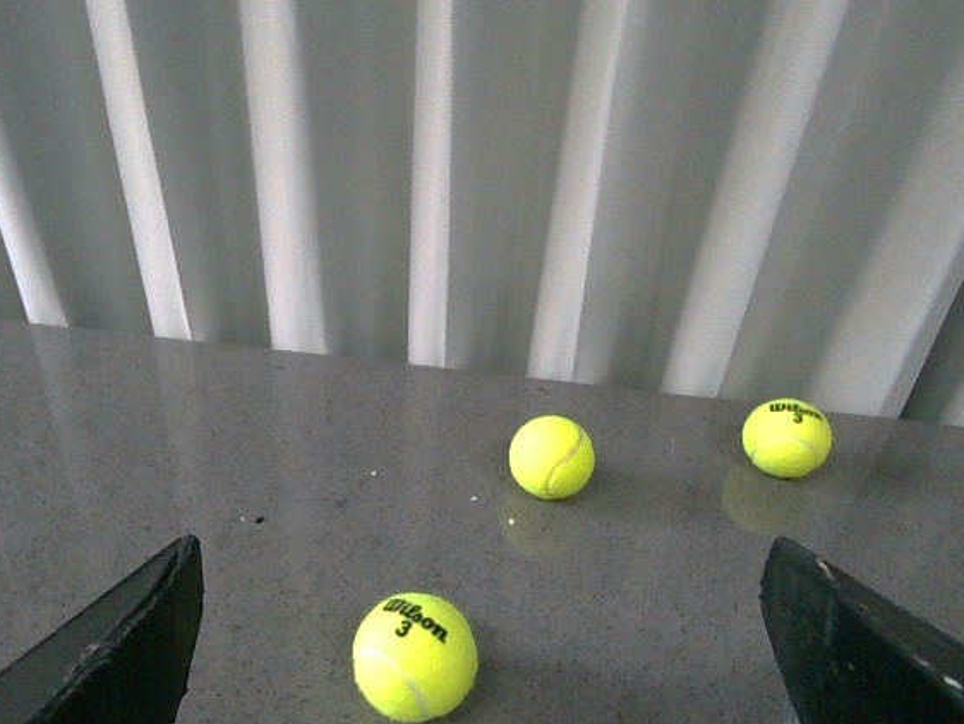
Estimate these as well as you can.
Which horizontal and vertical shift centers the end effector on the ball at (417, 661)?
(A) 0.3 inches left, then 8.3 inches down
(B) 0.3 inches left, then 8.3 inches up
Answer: A
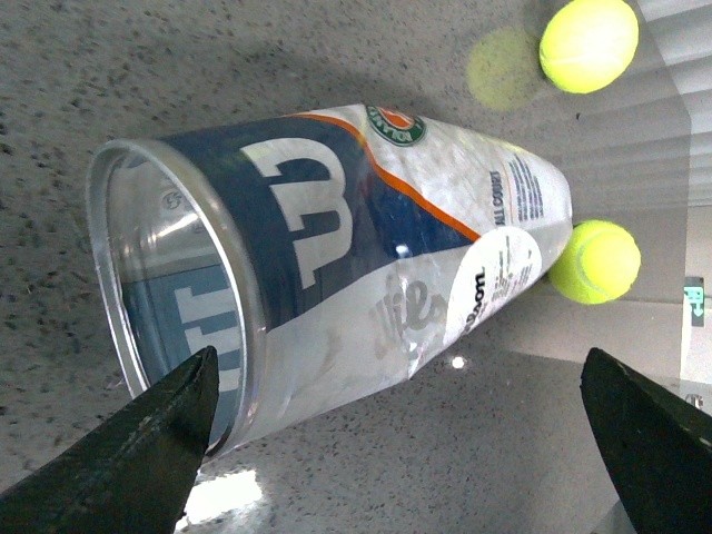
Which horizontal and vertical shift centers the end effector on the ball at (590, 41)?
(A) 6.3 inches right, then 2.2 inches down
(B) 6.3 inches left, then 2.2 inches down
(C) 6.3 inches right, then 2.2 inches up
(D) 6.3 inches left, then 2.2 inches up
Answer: C
